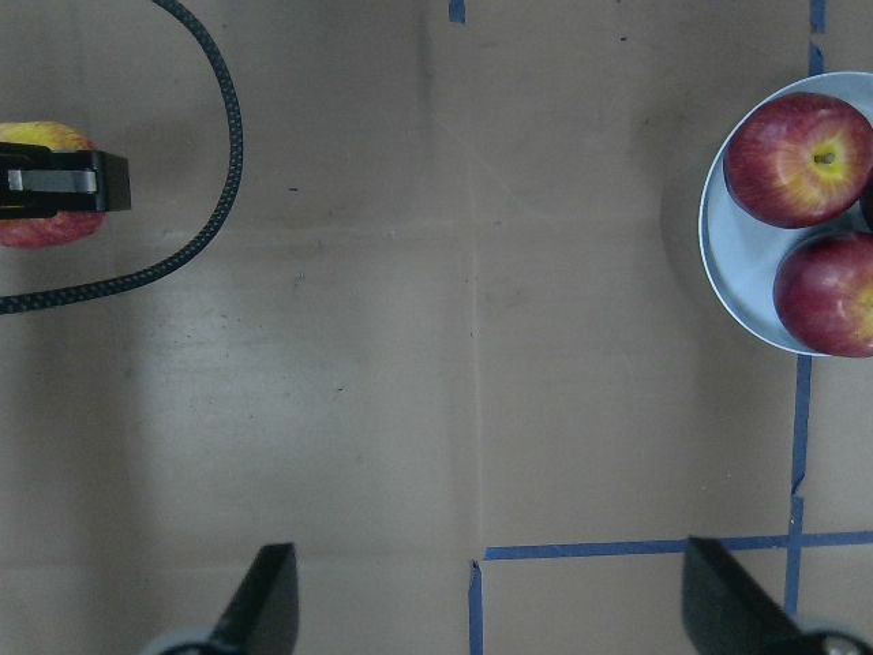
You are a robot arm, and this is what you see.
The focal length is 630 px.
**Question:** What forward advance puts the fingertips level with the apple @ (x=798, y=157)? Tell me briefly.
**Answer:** The apple @ (x=798, y=157): 8.3 inches.

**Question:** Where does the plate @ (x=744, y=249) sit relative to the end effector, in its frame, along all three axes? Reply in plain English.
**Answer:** Should be 7.6 inches to the right, 3.2 inches up and 11.0 inches forward.

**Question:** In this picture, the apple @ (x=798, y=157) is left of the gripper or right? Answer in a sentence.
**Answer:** I'm going with right.

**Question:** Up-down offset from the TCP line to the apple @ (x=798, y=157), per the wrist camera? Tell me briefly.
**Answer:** 5.1 inches up.

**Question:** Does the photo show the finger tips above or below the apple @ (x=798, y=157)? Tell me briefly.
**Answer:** The finger tips appear below the apple @ (x=798, y=157) in the photo.

